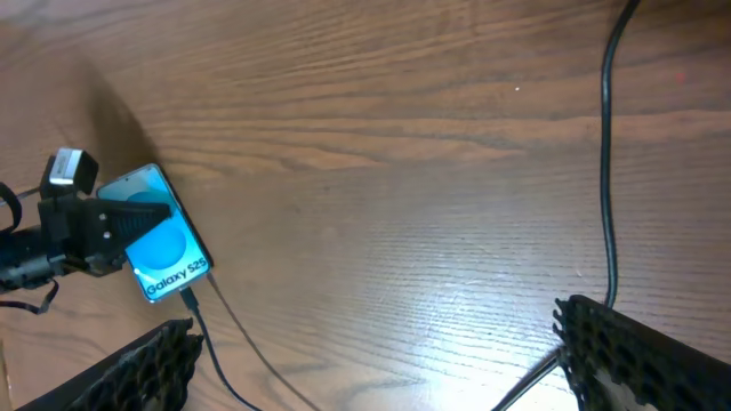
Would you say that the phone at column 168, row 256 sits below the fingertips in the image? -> No.
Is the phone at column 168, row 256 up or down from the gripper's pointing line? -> Down.
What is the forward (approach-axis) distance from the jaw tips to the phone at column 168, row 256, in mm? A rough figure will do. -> 267 millimeters.
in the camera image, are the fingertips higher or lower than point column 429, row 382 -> Higher.
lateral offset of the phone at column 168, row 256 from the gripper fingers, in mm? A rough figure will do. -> Left: 212 millimeters.
